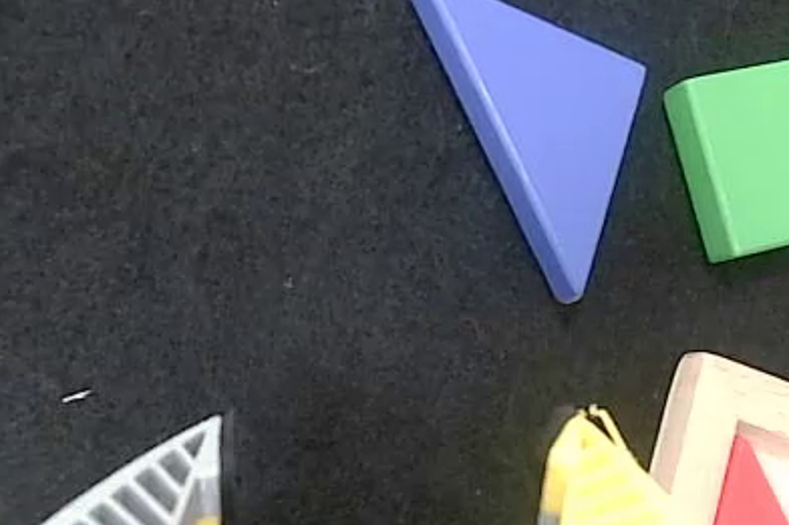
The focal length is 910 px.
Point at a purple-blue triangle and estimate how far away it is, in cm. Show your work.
Location: (546, 95)
Endpoints: (481, 142), (641, 65)
Apparent size = sqrt((641 - 481)^2 + (142 - 65)^2) = 178 px
Physical size ≈ 3.5 cm
Depth = focal length * physical size / apparent size = 910 * 3.5 / 178 = 17.9 cm
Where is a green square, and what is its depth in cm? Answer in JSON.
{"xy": [773, 157], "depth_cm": 17.3}
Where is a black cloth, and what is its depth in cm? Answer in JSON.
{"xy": [31, 121], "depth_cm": 15.4}
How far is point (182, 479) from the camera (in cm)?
12.1
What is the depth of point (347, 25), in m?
0.168
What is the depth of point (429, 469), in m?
0.160
